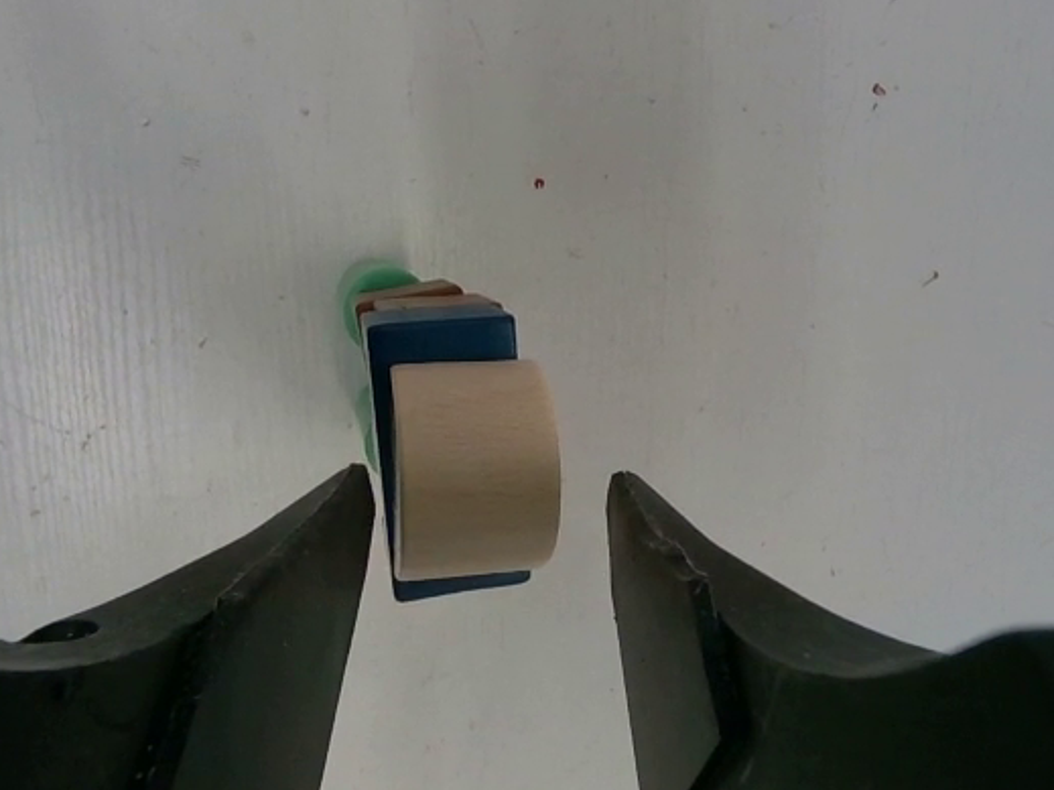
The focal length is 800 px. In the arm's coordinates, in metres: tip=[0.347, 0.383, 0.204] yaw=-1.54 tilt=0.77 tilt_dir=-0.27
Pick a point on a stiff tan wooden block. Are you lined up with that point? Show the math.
Stiff tan wooden block: pixel (474, 431)
Spot straight below the gripper: (488, 486)
Offset right in the image ~ -0.004 m
Offset up in the image ~ 0.011 m
Image right, in the arm's axes = (cos(yaw), sin(yaw)) = (cos(-1.54), sin(-1.54)) = (0.031, -1.000)
Image up, in the arm's axes = (-sin(yaw), cos(yaw)) = (1.000, 0.031)
Move = offset right * image right + offset up * image up = -0.004 * (0.031, -1.000) + 0.011 * (1.000, 0.031) = (0.011, 0.004) m
New position = tip + move = (0.347, 0.383) + (0.011, 0.004) = (0.358, 0.387) m
Length of the move = sqrt(0.011**2 + 0.004**2) = 0.012 m
Lined up (within 0.02 m)? 0.012 < 0.02, so yes
